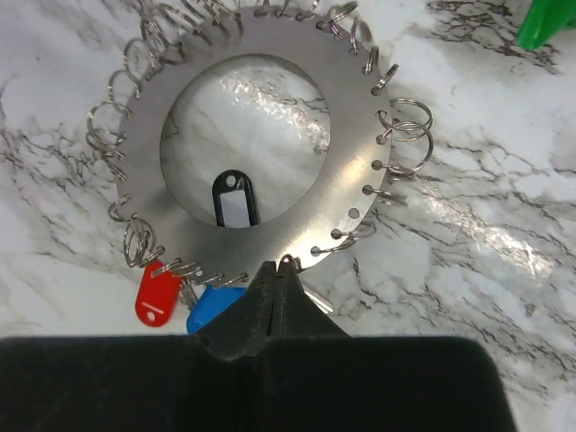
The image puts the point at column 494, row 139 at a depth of 7.3 inches.
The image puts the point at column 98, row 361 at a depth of 1.3 inches.
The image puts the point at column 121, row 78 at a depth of 8.3 inches.
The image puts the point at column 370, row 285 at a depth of 7.9 inches.
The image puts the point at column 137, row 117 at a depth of 8.1 inches.
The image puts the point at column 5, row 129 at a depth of 8.8 inches.
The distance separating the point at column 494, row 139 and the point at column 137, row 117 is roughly 7.3 inches.
